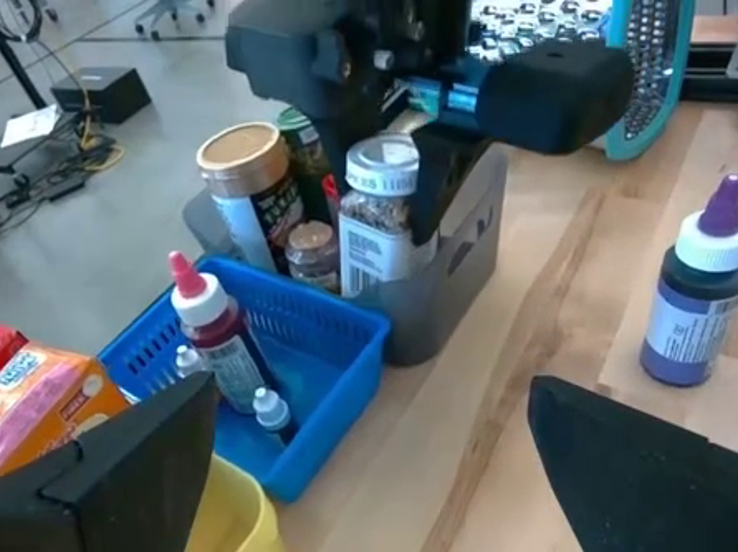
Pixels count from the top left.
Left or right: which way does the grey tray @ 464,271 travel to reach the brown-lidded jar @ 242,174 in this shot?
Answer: Left
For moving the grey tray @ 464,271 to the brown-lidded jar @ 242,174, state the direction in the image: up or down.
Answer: Up
